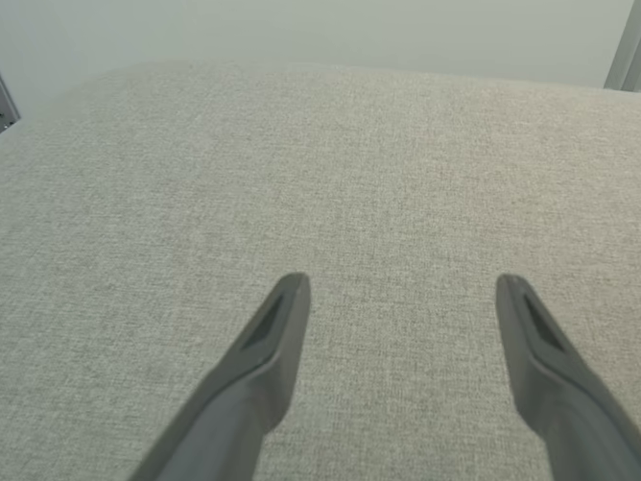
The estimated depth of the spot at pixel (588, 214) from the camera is 22 centimetres.
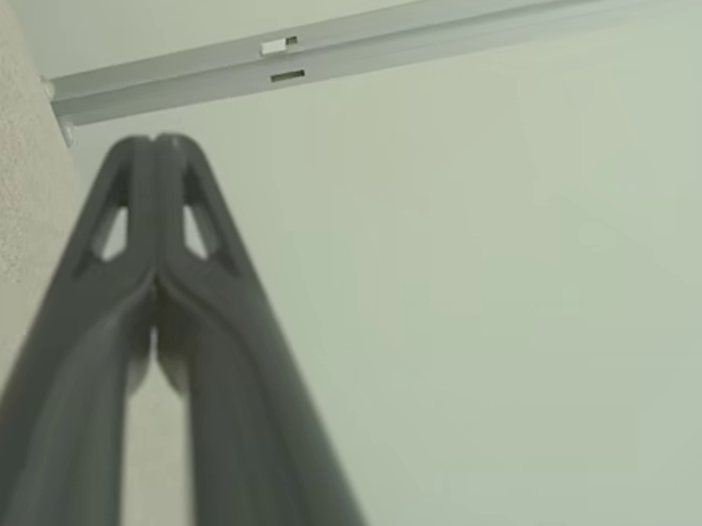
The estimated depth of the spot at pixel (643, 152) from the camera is 81 centimetres.
